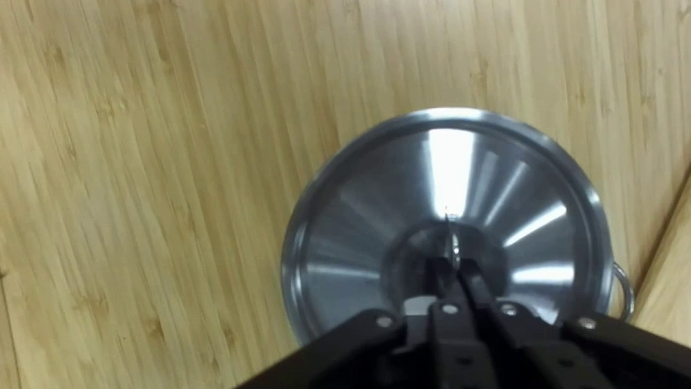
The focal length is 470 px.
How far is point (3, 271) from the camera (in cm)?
24.9
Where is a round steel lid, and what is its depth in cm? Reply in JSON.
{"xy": [452, 177], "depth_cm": 16.6}
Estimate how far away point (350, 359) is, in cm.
10.5
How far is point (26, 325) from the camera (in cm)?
25.5
